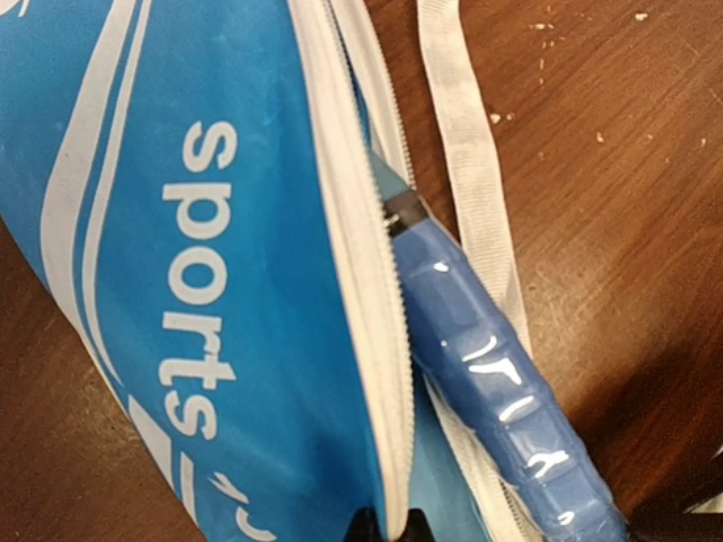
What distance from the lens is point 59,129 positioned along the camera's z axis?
0.12 metres

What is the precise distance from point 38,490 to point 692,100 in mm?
318

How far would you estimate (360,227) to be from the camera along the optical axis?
8.1 centimetres

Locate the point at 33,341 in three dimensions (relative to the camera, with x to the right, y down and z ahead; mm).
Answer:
(-115, 22, 124)

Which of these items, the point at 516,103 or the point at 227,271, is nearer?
the point at 227,271

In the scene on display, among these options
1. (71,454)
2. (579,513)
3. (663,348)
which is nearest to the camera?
(579,513)

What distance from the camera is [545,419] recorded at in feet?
0.34

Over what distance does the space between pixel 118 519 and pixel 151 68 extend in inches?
5.96

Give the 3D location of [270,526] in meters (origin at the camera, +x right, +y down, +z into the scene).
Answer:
(-0.029, 0.080, 0.121)

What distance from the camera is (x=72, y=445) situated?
0.12m

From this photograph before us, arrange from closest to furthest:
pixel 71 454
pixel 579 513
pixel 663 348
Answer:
pixel 579 513 < pixel 71 454 < pixel 663 348

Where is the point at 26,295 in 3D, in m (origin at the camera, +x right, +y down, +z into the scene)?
(-0.117, 0.006, 0.124)

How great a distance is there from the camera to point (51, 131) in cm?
11.8

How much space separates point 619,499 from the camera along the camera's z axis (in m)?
0.14

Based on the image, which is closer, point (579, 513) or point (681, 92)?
point (579, 513)

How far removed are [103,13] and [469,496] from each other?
0.656 feet

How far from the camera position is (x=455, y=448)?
0.12 meters

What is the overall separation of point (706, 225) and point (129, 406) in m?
0.24

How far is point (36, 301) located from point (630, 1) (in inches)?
10.65

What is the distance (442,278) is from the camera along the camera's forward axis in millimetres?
102

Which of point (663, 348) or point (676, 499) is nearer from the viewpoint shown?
point (676, 499)

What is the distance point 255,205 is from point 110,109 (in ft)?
0.21

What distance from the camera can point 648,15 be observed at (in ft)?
0.50
